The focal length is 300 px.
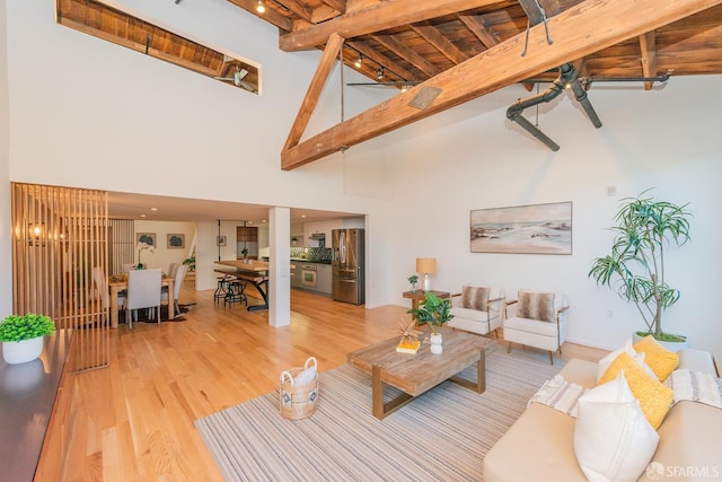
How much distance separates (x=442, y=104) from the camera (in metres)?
2.74

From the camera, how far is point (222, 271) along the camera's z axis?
25.0 ft

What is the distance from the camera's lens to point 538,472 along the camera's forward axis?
1.37m

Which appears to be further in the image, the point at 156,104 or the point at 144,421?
the point at 156,104

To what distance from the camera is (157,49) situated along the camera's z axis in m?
4.58

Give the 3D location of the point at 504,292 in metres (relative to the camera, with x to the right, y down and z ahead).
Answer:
(2.43, 0.87, 4.98)

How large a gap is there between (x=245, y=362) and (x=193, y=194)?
2.42 metres

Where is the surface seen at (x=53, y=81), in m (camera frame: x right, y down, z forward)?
(-3.36, -1.74, 3.23)

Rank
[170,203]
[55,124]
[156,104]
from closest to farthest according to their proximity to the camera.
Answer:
[55,124] → [156,104] → [170,203]

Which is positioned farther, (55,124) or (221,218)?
(221,218)

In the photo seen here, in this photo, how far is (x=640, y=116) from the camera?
3992 mm

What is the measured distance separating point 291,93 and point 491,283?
16.3 ft

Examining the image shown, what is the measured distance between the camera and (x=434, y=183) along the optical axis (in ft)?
20.5

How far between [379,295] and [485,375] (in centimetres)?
385

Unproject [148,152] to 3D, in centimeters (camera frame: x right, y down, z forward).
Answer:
(-274, -113, 381)

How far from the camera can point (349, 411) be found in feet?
8.81

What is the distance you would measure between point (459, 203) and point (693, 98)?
10.6 ft

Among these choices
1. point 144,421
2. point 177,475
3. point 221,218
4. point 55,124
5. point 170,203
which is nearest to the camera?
point 177,475

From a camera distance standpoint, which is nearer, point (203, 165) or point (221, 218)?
point (203, 165)

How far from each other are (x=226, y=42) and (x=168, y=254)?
9629 mm

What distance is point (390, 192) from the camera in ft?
23.5

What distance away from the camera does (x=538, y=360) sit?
3.79 metres

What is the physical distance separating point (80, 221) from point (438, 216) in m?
5.63
